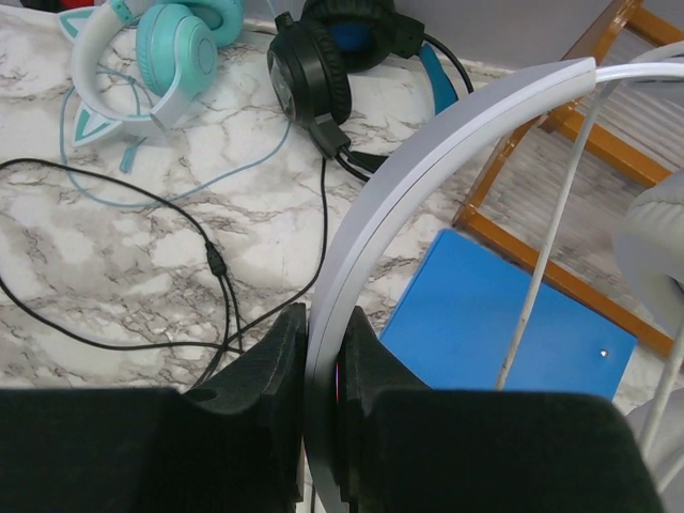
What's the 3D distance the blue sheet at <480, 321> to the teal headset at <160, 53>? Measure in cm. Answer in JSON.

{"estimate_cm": 40.3}

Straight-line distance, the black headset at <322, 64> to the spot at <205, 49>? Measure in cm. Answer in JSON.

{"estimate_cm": 12.9}

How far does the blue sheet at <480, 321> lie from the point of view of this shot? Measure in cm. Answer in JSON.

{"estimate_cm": 42.6}

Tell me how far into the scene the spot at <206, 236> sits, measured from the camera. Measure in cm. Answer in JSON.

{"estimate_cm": 42.0}

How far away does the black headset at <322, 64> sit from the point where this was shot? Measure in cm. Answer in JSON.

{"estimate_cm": 37.7}

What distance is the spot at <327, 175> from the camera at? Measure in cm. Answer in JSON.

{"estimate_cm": 45.2}

